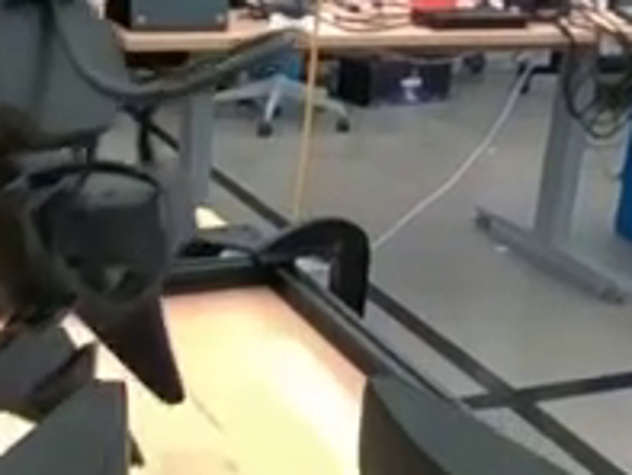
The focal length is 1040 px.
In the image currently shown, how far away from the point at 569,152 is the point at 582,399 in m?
0.919

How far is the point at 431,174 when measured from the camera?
13.690 feet

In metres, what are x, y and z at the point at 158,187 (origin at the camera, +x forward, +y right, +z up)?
(0.447, -0.070, 0.022)

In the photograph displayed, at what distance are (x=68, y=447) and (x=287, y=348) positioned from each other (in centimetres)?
63.3

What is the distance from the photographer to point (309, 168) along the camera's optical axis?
13.596ft

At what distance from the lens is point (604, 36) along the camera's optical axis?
111.71 inches

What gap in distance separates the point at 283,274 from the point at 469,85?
15.941 feet

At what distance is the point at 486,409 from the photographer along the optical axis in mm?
2468

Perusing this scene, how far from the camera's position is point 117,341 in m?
0.521

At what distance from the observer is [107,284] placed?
18.50 inches

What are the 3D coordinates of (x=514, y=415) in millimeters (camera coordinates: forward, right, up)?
(2447, 435, -404)

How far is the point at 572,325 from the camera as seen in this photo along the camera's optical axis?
2.948m

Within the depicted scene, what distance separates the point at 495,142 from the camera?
4.639 m

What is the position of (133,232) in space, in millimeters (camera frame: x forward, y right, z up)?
(447, -81, 2)

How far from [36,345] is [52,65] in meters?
0.117

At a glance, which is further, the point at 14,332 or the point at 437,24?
the point at 437,24

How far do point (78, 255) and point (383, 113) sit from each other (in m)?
4.622

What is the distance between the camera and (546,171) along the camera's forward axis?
10.745 feet

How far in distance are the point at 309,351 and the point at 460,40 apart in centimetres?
204.6
